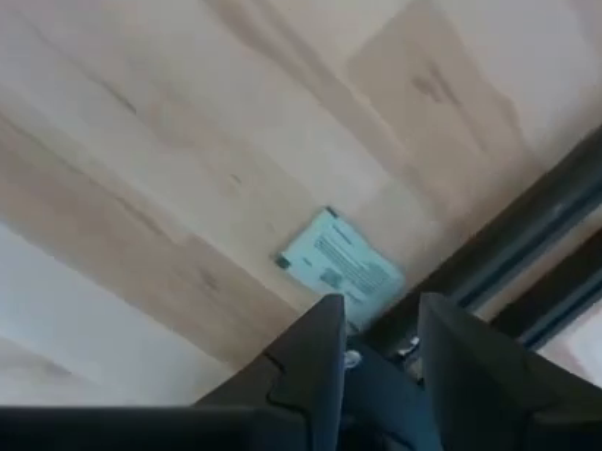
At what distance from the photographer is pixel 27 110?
171 mm

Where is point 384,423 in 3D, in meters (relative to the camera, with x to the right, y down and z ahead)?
(0.042, 0.099, 0.235)

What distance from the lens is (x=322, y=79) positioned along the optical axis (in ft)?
0.601

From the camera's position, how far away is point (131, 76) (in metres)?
0.171

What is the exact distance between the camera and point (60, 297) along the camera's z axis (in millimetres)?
204

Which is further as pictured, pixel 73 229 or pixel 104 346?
pixel 104 346

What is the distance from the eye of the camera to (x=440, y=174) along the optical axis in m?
0.211

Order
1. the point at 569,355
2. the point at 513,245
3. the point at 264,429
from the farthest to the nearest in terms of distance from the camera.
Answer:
1. the point at 569,355
2. the point at 513,245
3. the point at 264,429

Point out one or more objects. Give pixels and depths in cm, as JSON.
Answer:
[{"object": "single packet", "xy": [343, 268], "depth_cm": 22.1}]

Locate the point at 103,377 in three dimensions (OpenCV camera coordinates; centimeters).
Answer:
(-9.1, 7.0, 22.6)

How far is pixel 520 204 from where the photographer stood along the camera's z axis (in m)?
0.221

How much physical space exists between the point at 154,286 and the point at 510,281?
16.3 cm

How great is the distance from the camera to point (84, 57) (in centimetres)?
16.6

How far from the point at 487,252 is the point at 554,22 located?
0.103 metres

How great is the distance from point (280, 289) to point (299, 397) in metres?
0.161

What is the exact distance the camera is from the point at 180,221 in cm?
19.9

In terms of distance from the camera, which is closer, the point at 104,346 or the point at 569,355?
the point at 104,346
